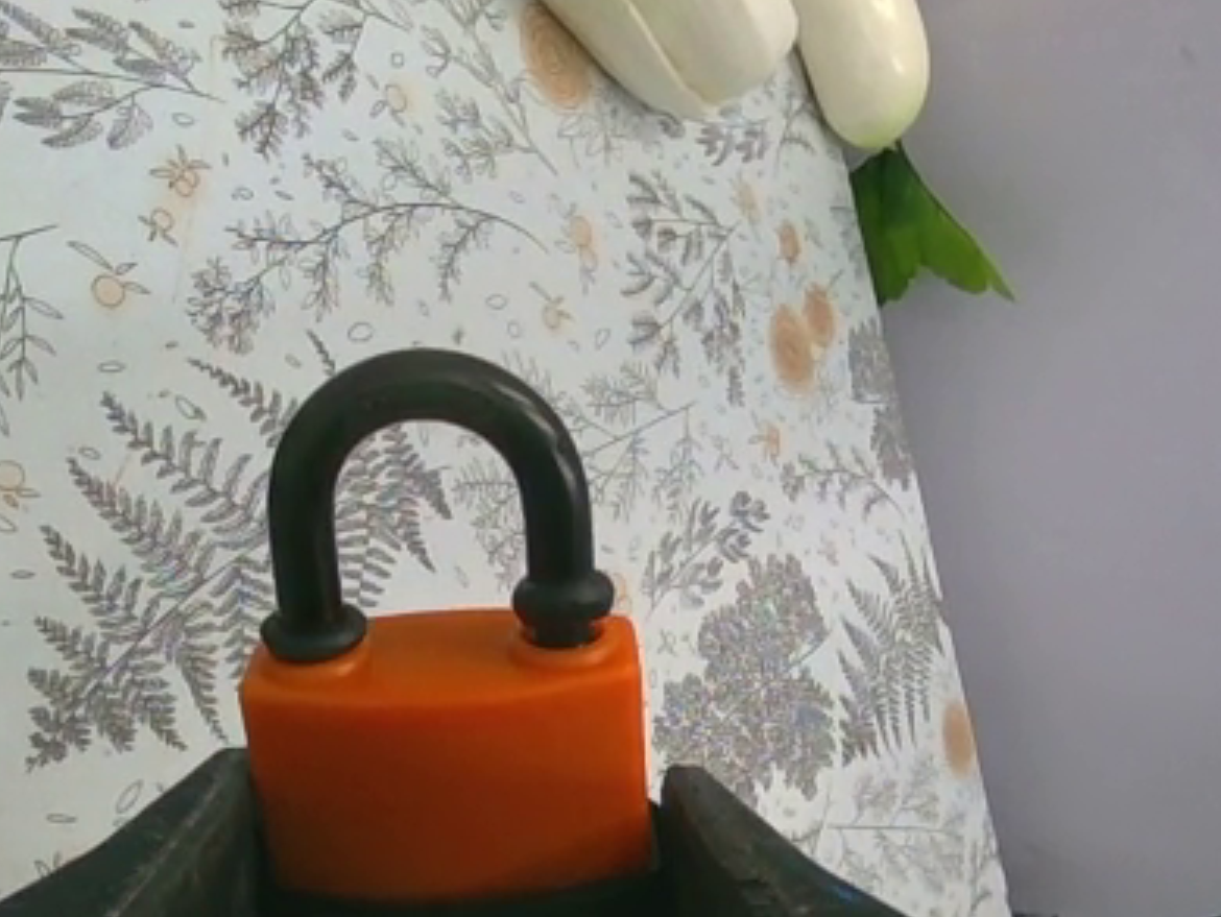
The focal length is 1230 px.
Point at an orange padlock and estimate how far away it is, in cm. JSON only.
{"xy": [449, 762], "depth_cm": 12.3}
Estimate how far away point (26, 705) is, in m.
0.27
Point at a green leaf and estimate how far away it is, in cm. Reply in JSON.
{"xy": [915, 239], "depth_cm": 62.2}
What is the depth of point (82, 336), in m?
0.29
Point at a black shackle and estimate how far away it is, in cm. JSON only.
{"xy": [461, 392], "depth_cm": 11.4}
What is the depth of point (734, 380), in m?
0.52
